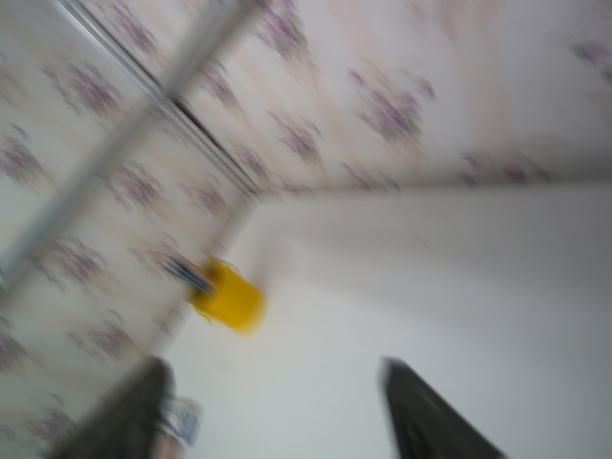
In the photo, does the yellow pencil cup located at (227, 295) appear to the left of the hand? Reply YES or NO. YES
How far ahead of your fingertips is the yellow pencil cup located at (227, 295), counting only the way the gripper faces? 12.3 inches
